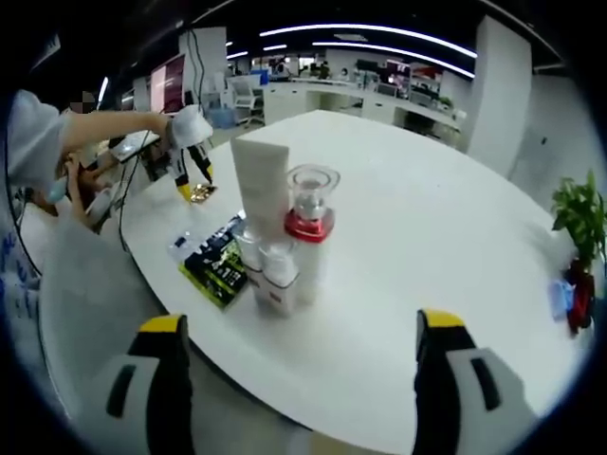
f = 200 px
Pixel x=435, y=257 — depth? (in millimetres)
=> 289 millimetres.
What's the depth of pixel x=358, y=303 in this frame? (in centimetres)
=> 23.9 centimetres.
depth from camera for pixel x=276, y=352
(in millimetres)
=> 195 millimetres.
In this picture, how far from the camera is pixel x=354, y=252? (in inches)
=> 11.8 inches.
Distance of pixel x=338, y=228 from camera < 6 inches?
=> No.
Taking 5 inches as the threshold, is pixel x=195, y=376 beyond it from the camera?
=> Yes.
